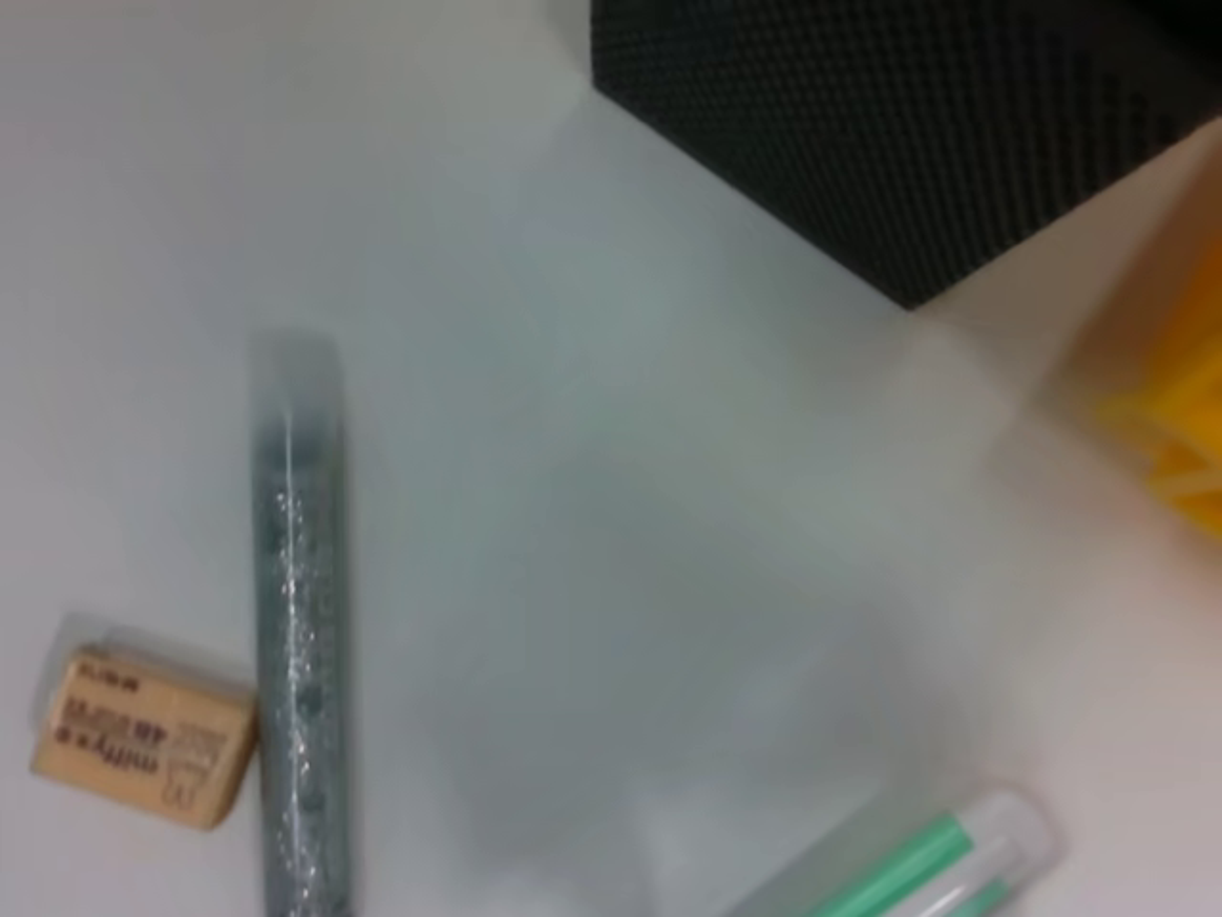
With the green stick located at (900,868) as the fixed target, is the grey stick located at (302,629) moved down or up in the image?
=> Down.
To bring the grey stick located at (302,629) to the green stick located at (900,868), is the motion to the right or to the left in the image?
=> Right.
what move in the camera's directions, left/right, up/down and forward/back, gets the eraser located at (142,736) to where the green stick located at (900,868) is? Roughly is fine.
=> Right by 13 cm, down by 2 cm, forward by 0 cm.
